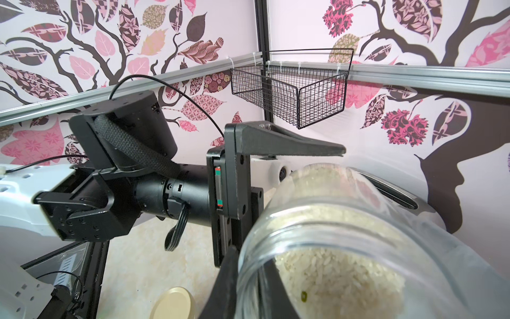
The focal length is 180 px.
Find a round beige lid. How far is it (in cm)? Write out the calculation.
Position in the image: (174, 306)
Edge pixels: (156, 302), (194, 302)
Span in pixels = 194 - 156 = 38 px
Physical span: about 7.7 cm
Depth = focal length * physical span / span in pixels = 180 * 7.7 / 38 = 36.5 cm
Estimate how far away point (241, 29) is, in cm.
62.9
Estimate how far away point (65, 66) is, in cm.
46.6
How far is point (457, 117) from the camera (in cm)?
32.2
